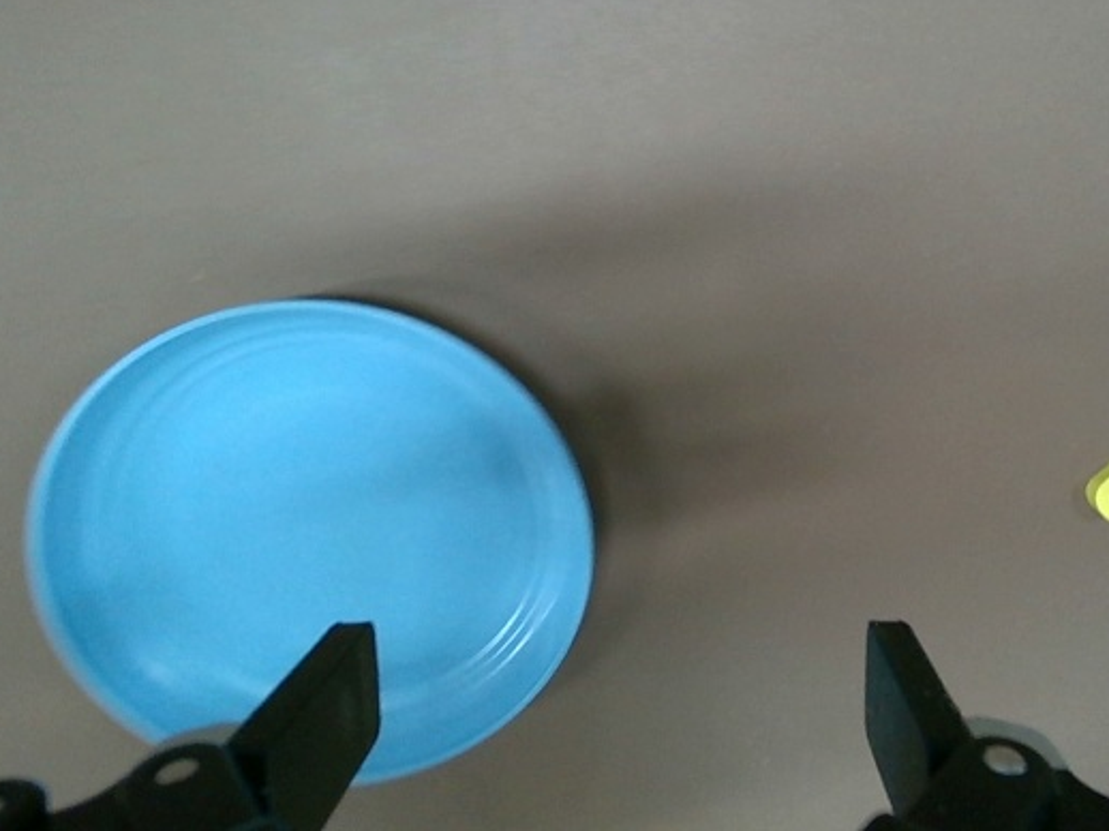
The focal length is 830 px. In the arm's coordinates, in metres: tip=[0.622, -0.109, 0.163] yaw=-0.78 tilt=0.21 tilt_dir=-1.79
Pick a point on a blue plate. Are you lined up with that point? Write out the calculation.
Blue plate: at (292, 467)
Spot straight below the gripper: (600, 374)
Offset right in the image: about -0.119 m
Offset up in the image: about -0.028 m
Image right, in the arm's axes = (cos(yaw), sin(yaw)) = (cos(-0.78), sin(-0.78)) = (0.711, -0.703)
Image up, in the arm's axes = (-sin(yaw), cos(yaw)) = (0.703, 0.711)
Move = offset right * image right + offset up * image up = -0.119 * (0.711, -0.703) + (-0.028) * (0.703, 0.711) = (-0.104, 0.064) m
Target = tip + move = (0.622, -0.109) + (-0.104, 0.064) = (0.518, -0.045) m
Distance to move = sqrt((-0.104)^2 + 0.064^2) = 0.122 m
Lined up (within 0.02 m)? 0.122 >= 0.02, so no
